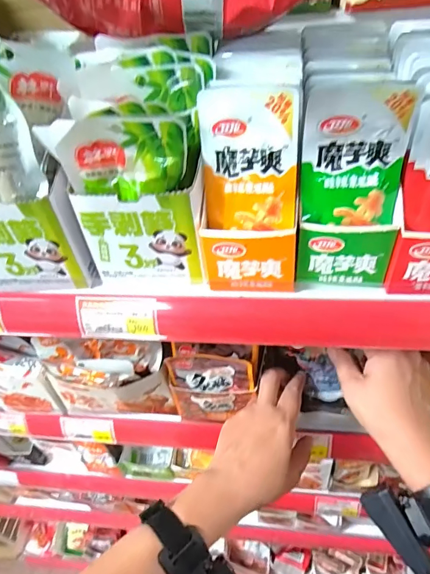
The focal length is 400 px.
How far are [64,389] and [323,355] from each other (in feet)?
1.024

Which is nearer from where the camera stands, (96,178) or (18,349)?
(96,178)

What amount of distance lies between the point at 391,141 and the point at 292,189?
0.235 feet

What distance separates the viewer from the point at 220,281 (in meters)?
0.331

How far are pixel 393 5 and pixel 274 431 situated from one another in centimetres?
43.3

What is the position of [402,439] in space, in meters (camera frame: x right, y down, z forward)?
(0.158, 0.129, 0.337)

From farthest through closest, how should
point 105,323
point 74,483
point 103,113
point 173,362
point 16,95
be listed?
point 74,483, point 173,362, point 105,323, point 16,95, point 103,113

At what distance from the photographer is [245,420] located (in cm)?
40.1

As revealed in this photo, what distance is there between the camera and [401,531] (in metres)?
0.338

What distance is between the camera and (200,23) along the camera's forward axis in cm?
28.3

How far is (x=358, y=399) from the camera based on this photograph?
370 millimetres

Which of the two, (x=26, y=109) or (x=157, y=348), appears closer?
(x=26, y=109)

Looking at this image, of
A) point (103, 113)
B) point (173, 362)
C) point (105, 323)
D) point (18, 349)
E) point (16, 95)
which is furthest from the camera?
point (18, 349)

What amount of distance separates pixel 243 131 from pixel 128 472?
628 millimetres

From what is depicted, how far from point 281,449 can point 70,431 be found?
315mm

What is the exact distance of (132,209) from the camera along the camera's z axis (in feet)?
0.970

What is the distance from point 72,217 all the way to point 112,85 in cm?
10.1

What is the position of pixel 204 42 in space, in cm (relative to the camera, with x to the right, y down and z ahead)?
(-0.7, -18.2, 29.7)

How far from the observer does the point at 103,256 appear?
335 millimetres

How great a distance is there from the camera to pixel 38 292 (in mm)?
363

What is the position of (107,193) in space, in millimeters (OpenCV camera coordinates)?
(-78, -68, 290)

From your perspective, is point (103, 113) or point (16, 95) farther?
point (16, 95)

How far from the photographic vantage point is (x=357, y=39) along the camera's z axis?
1.095ft
